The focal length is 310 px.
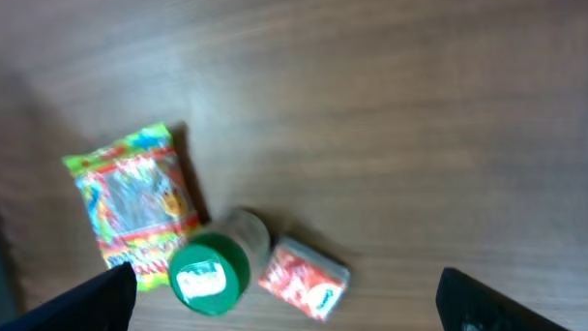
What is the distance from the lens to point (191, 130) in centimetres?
31.7

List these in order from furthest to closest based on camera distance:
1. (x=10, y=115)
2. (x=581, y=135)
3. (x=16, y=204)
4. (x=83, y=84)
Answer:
(x=16, y=204) → (x=10, y=115) → (x=83, y=84) → (x=581, y=135)

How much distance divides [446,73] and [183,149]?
25.4 cm

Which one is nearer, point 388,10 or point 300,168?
point 388,10

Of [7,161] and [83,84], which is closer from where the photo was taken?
[83,84]

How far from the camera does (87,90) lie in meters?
0.339

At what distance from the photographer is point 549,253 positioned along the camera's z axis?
25.8 cm

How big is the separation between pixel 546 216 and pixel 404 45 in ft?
0.582

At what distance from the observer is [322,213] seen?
0.301 m

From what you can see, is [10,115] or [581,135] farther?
[10,115]

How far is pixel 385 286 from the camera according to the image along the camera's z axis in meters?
0.301

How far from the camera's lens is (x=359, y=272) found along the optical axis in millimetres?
304

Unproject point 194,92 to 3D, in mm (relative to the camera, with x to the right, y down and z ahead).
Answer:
(-98, -72, 308)

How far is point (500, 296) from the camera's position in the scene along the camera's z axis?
0.074 metres

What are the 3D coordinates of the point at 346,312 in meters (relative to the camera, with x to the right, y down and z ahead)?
(0.053, 0.148, 0.317)

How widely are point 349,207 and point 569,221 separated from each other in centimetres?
17.1

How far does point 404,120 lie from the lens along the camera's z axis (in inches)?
10.43

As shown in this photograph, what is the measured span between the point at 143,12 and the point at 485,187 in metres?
0.352

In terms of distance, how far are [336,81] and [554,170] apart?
0.604 feet

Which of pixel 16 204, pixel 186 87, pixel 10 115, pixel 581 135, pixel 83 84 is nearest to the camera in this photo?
pixel 581 135

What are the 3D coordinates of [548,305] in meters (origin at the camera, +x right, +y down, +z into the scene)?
(0.215, 0.118, 0.267)

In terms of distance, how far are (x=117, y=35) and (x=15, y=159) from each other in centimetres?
22.8

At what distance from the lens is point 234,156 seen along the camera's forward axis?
0.311m
